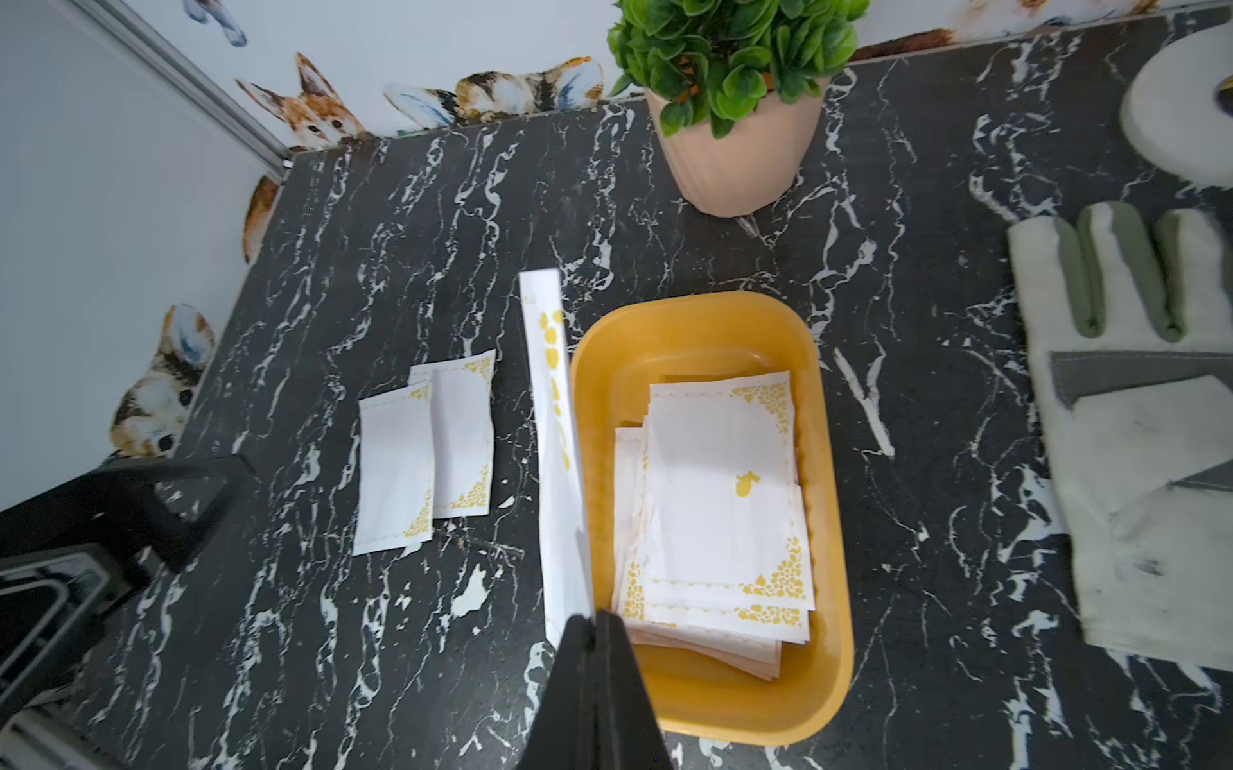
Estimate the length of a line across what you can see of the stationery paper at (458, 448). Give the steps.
Physical span ~ 14.4 cm
Opposite edges: (451, 360), (464, 515)
Span in the image = sqrt((464 - 451)**2 + (515 - 360)**2) = 156 px
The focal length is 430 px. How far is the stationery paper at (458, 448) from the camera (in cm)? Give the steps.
Depth = focal length * physical span / span in the image = 430 * 14.4 / 156 = 39.7 cm
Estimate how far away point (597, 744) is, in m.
0.064
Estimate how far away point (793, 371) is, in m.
0.297
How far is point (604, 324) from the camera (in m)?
0.318
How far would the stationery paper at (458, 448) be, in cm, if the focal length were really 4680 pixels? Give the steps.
Depth = focal length * physical span / span in the image = 4680 * 14.4 / 156 = 432.0 cm
